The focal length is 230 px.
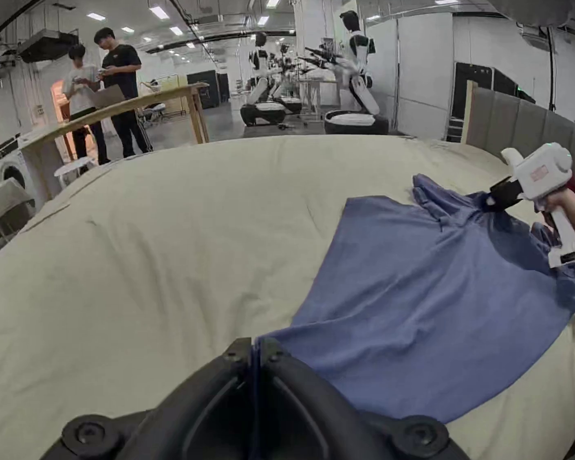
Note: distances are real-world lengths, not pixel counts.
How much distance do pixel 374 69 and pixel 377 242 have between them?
4.06m

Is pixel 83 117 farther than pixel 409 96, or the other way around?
pixel 409 96

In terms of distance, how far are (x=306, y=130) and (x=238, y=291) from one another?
320.3 cm

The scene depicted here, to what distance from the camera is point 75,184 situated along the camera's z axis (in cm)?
64.0

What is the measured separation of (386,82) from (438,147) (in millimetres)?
2900

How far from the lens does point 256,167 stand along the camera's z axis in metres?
0.60

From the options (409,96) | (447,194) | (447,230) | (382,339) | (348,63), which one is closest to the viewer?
(382,339)

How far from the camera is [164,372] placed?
165mm

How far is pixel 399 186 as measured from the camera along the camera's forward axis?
19.95 inches

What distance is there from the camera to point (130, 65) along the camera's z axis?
1.51m

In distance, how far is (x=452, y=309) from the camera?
22.4 cm

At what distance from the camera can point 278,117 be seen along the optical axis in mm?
3375

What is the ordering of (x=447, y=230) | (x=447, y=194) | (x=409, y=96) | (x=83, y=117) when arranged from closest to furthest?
(x=447, y=230) → (x=447, y=194) → (x=83, y=117) → (x=409, y=96)

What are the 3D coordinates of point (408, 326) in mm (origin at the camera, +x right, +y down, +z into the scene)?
(130, 98, 210)

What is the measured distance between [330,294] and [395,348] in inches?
3.60

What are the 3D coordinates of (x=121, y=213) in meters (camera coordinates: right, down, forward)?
(-0.360, -0.041, 0.419)

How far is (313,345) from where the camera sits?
19.8cm

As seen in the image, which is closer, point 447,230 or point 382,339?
point 382,339

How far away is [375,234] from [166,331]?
1.016 feet

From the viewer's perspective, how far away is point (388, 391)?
15.8 cm

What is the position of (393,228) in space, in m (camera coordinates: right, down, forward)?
(0.171, -0.004, 0.353)

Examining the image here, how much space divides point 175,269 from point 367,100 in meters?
2.68

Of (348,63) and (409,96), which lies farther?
(409,96)
